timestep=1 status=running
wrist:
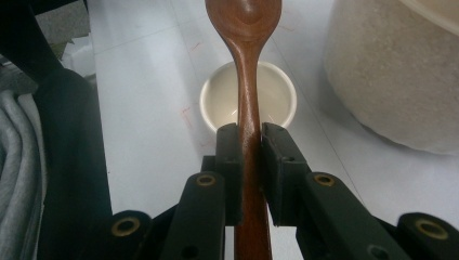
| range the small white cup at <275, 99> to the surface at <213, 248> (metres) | 0.14 |
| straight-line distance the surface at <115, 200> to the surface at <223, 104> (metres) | 0.13 |
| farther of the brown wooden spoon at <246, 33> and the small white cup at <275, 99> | small white cup |
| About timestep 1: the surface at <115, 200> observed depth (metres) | 0.21 |
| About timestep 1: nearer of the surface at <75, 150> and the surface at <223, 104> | surface at <223, 104> |
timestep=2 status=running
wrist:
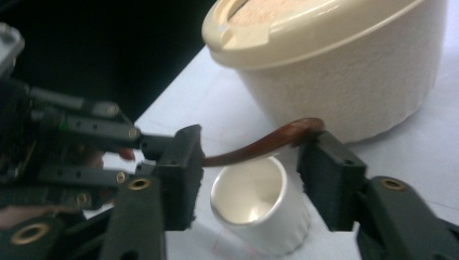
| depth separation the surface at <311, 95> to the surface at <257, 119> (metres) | 0.16 |
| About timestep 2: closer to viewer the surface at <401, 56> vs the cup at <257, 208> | surface at <401, 56> |
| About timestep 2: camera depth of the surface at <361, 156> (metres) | 0.22 |
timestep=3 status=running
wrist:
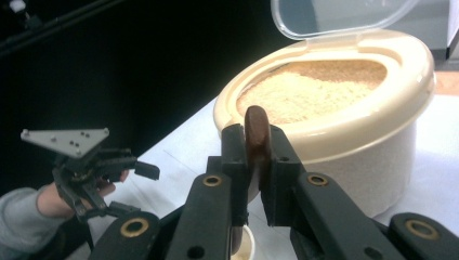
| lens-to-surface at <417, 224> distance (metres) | 0.06 |
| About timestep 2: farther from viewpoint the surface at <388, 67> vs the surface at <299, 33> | surface at <388, 67> |
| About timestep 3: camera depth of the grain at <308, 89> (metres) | 0.26 |
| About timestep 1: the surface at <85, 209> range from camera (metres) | 0.29 |
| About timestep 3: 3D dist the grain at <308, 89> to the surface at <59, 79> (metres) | 1.09 |
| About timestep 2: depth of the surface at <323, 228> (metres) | 0.20 |
